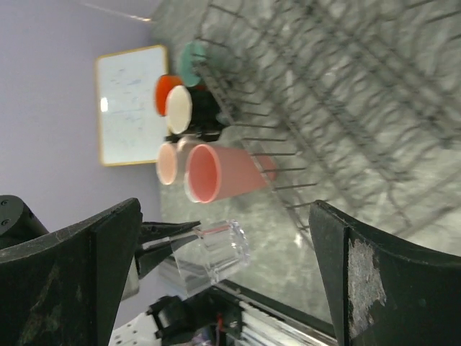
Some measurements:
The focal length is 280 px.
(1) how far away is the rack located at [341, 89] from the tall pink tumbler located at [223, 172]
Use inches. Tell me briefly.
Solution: About 7.7 in.
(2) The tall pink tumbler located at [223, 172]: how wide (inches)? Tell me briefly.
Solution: Close to 4.2 in.
